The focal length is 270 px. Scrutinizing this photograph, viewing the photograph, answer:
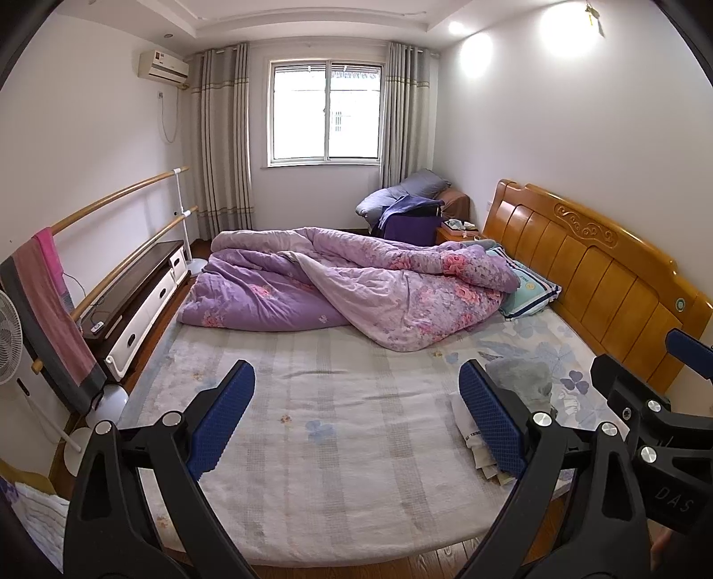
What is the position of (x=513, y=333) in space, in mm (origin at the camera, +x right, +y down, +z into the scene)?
(770, 234, 1161)

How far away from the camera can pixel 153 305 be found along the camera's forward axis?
1.678m

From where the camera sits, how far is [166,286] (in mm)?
1923

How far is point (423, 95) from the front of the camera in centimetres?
278.7

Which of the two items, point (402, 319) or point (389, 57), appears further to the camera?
point (389, 57)

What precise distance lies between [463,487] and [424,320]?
692 mm

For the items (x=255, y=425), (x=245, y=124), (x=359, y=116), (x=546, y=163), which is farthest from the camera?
(x=359, y=116)

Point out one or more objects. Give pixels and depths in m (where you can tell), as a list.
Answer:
- towel [45,307]
- fan [9,338]
- wooden headboard [601,285]
- crumpled purple floral quilt [356,285]: 1.217 m
- cabinet [137,303]: 1.499 m
- pillow [526,290]: 1.304 m

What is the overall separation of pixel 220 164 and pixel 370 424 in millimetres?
3200

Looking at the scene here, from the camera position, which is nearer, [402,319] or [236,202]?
[402,319]

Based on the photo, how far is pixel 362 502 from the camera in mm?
543

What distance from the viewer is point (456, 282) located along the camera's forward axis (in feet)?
4.014

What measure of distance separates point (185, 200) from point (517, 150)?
3468 mm

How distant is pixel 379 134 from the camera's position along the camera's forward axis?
3.041 metres

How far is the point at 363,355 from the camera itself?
3.412 feet

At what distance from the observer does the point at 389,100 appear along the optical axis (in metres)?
2.740

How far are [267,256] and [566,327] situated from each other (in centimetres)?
169.4

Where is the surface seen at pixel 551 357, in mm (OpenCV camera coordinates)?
(905, 332, 988)
